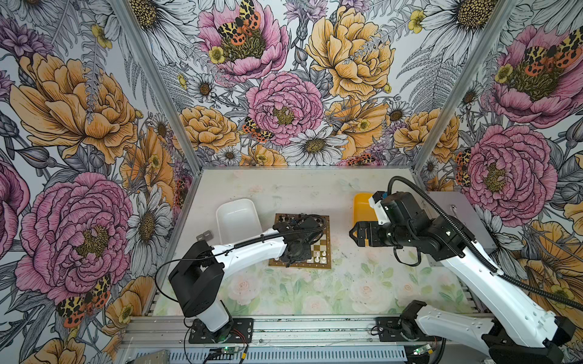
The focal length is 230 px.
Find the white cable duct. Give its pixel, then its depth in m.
(382, 356), 0.713 m
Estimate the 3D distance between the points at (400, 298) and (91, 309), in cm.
95.4
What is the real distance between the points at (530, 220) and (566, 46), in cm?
46.4
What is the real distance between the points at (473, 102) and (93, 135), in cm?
128.7
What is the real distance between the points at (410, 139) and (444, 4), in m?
0.546
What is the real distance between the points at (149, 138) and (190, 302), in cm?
70.8
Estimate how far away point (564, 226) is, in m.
0.593
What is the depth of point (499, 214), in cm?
78.6
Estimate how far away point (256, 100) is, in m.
1.002
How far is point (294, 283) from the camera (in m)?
0.851
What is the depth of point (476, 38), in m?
0.825
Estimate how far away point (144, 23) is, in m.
0.782
